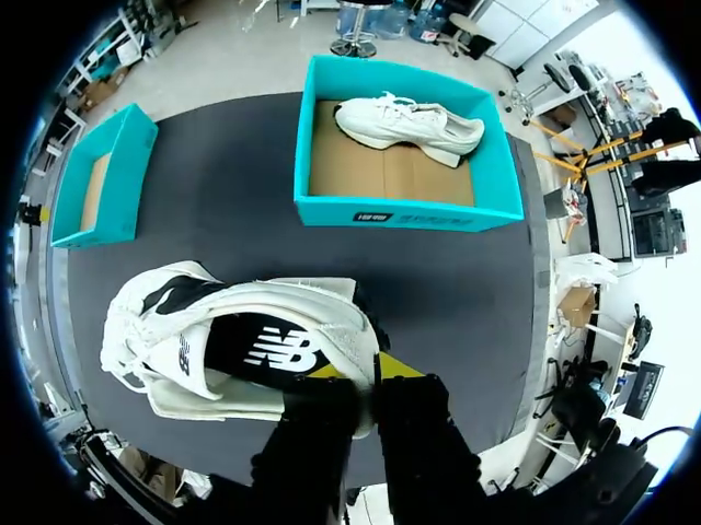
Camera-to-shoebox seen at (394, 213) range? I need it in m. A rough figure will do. 0.33 m
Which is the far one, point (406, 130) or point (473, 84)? point (473, 84)
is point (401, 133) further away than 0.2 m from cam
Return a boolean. true
